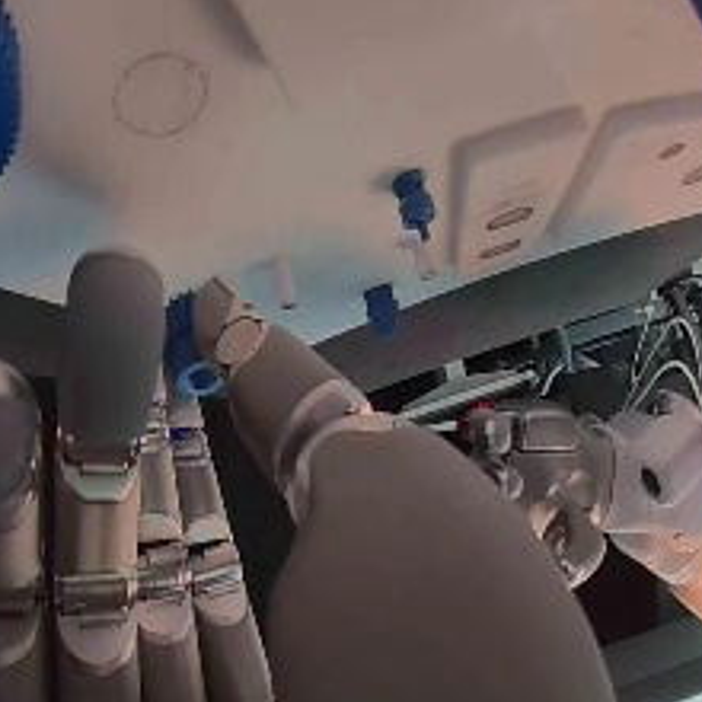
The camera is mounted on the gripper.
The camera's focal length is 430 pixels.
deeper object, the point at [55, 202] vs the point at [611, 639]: the point at [611, 639]
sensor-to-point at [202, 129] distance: 10.9 centimeters
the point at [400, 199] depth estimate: 17.0 centimeters
